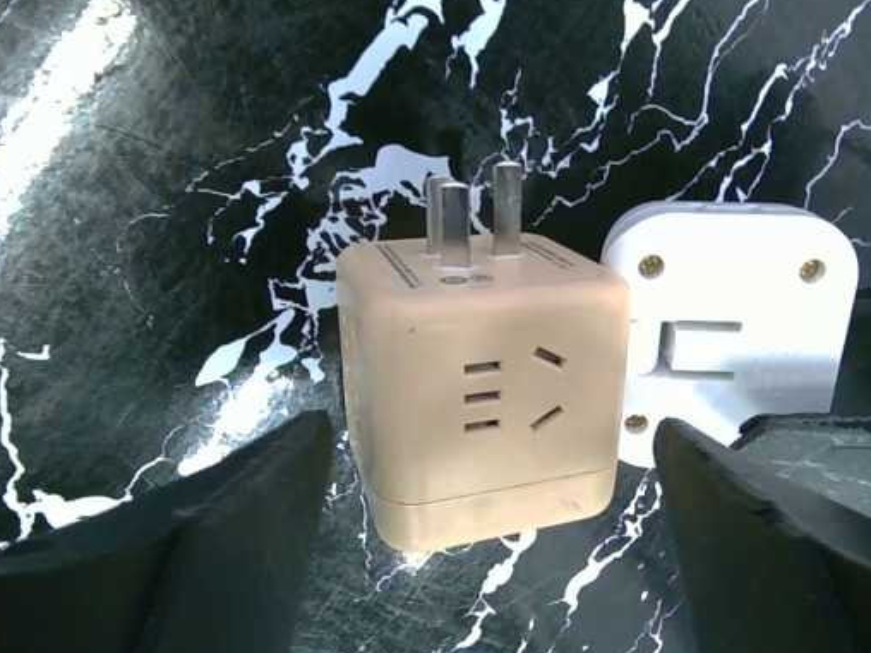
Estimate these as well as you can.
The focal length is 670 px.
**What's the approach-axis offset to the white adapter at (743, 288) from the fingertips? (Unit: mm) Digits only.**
28

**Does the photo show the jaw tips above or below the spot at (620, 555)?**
Above.

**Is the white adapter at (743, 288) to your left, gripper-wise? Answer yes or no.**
No.

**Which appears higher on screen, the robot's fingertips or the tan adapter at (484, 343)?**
The tan adapter at (484, 343).

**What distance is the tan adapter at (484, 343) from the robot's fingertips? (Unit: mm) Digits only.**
33

